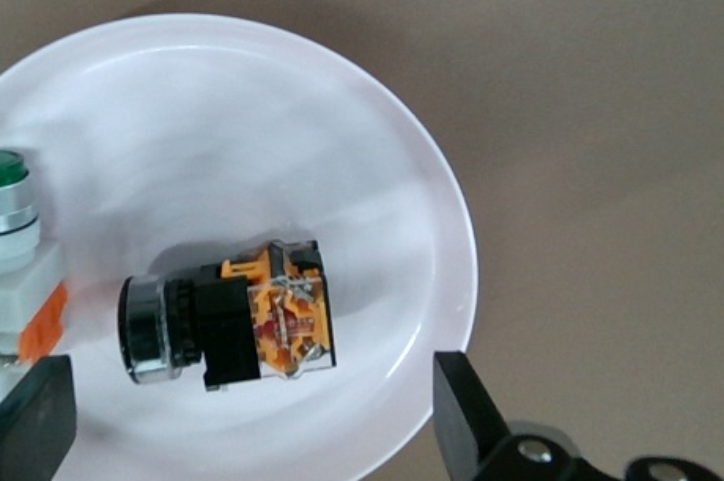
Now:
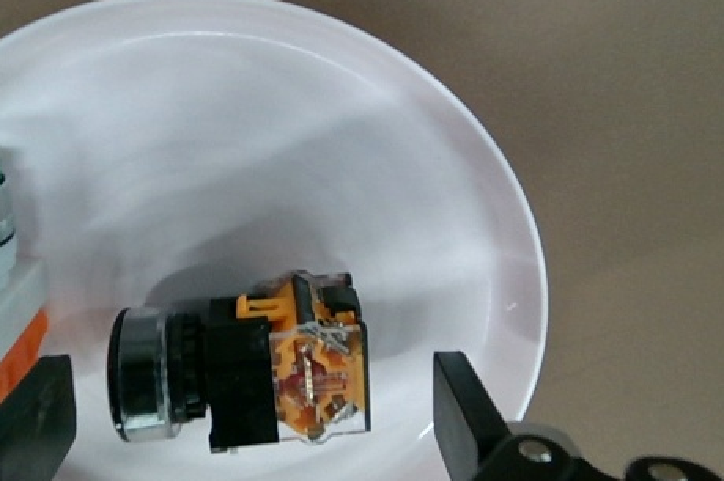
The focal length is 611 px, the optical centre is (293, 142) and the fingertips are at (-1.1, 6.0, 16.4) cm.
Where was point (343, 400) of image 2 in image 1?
[312, 341]
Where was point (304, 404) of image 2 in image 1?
[280, 346]
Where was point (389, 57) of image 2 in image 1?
[338, 62]
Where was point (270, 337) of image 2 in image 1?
[249, 290]
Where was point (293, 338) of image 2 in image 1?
[267, 290]
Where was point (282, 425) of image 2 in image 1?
[263, 364]
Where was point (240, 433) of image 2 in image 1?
[229, 372]
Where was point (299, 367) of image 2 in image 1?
[274, 314]
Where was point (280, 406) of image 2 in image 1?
[261, 348]
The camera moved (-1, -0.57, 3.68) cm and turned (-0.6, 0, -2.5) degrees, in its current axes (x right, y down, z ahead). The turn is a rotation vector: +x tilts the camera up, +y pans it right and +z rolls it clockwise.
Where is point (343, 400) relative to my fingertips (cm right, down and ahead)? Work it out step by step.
Match in image 1: (312, 341)
Lens distortion: small
Without the rotation = (312, 341) rotated by (0.6, 0, 2.5) degrees = (303, 335)
Shift in y = 335 - 400 = -65 px
Pixels from centre = 335 - 142 = 193 px
Depth = (focal length * move down - pixels from centre * move ahead) / shift = (611 * (-0.57) - 193 * 3.68) / (-65) = (-348.27 - 710.24) / (-65) = -1058.51 / (-65) = 16.3 cm
Right of the camera = (x - centre x) * depth / focal length = (343 - 293) * 16.3 / 611 = 1.3 cm
Down from the camera = (y - centre y) * depth / focal length = (400 - 142) * 16.3 / 611 = 6.9 cm
Offset = (right, down, depth) - fingertips = (1.3, 6.9, 16.3) - (-1.1, 6.0, 16.4) = (2.4, 0.9, -0.1) cm
Between the fingers? maybe
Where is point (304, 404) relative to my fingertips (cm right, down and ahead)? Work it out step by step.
Match in image 1: (280, 346)
Lens distortion: small
Without the rotation = (280, 346) rotated by (0.6, 0, 2.5) degrees = (271, 338)
Shift in y = 338 - 404 = -66 px
Pixels from centre = 338 - 142 = 196 px
Depth = (focal length * move down - pixels from centre * move ahead) / shift = (611 * (-0.57) - 196 * 3.68) / (-66) = (-348.27 - 721.28) / (-66) = -1069.55 / (-66) = 16.2 cm
Right of the camera = (x - centre x) * depth / focal length = (304 - 293) * 16.2 / 611 = 0.3 cm
Down from the camera = (y - centre y) * depth / focal length = (404 - 142) * 16.2 / 611 = 6.9 cm
Offset = (right, down, depth) - fingertips = (0.3, 6.9, 16.2) - (-1.1, 6.0, 16.4) = (1.4, 0.9, -0.2) cm
Between the fingers? maybe
